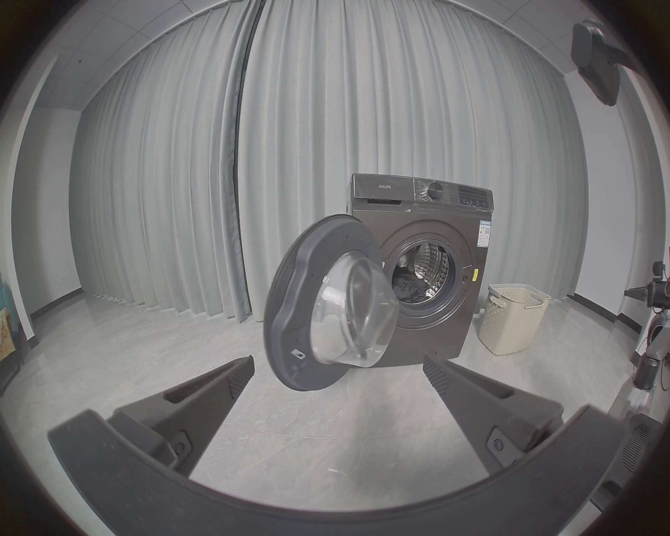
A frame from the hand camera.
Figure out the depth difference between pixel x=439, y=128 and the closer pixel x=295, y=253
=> Just about 524 mm.
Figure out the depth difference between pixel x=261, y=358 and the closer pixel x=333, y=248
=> Just about 502 mm.
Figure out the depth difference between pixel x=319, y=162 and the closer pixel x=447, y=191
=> Just about 385 mm.
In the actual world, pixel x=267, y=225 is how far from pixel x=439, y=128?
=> I get 1226 mm.
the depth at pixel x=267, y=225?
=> It's 1050 mm away.
